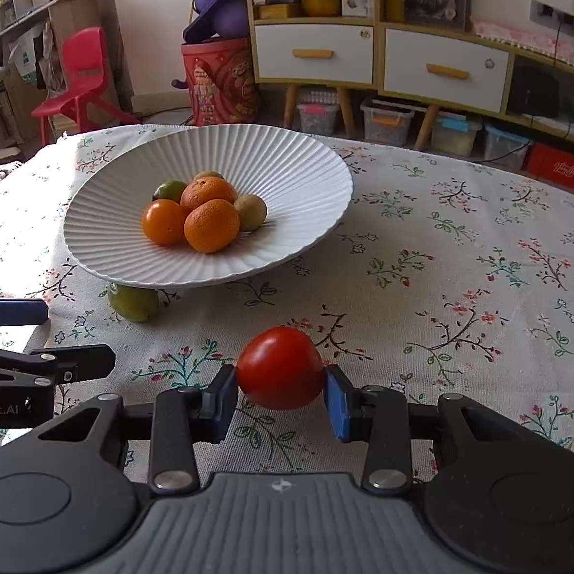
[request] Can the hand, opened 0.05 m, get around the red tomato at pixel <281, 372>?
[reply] Yes.
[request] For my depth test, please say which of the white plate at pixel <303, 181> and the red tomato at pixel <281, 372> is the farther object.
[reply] The white plate.
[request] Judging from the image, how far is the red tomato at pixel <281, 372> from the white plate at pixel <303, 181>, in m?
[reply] Approximately 0.184 m.
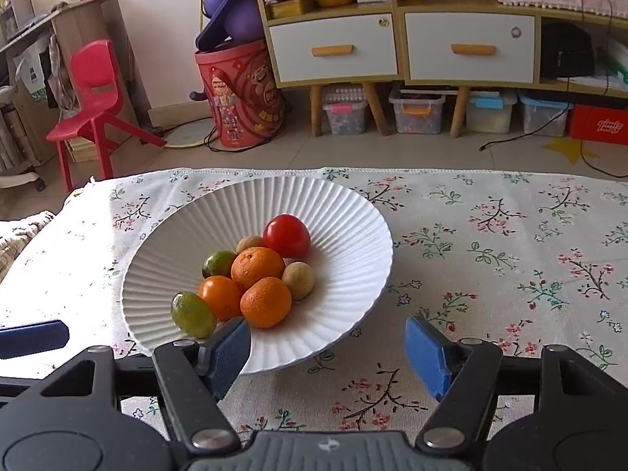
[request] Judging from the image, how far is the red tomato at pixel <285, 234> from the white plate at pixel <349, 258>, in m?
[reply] Approximately 0.054 m.
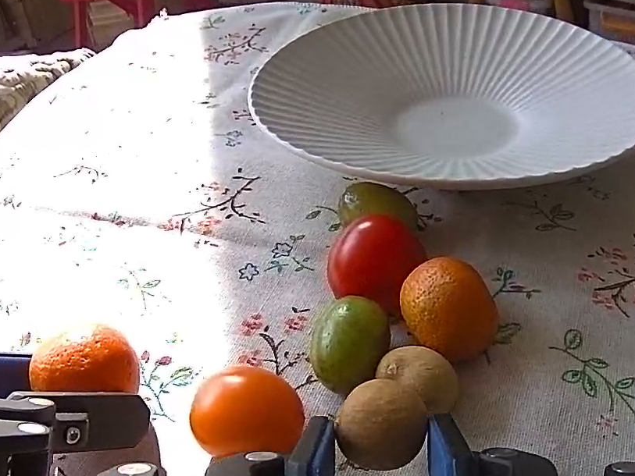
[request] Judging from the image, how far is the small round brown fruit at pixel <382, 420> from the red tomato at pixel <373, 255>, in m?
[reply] Approximately 0.086 m.
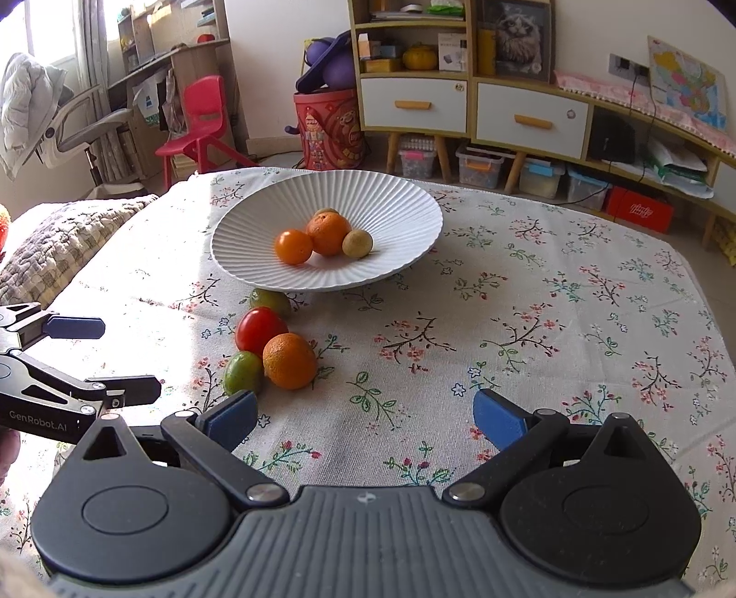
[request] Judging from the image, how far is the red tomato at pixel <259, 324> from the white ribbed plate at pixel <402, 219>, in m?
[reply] Approximately 0.174 m.
